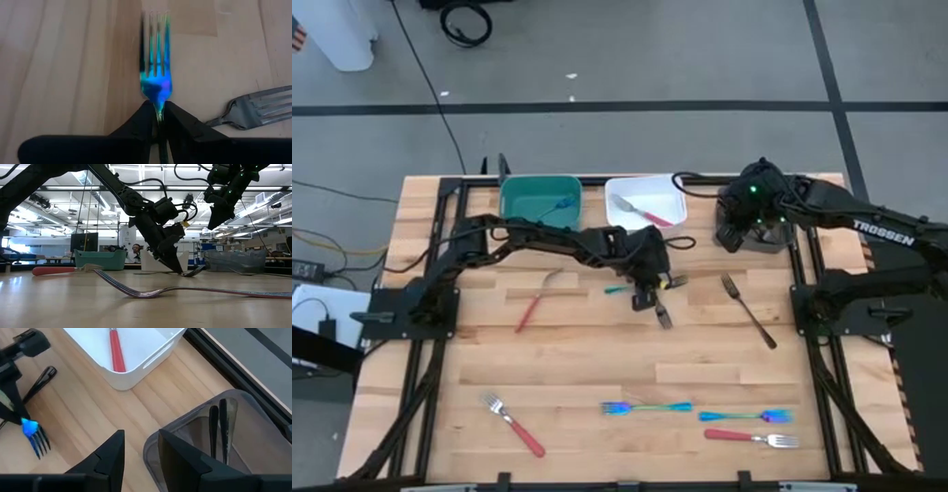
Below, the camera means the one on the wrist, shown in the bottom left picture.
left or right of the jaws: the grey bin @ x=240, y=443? Right.
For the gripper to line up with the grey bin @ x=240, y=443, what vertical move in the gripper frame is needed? 8.8 centimetres down.
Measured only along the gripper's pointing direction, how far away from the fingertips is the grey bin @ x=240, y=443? 13.1 centimetres.
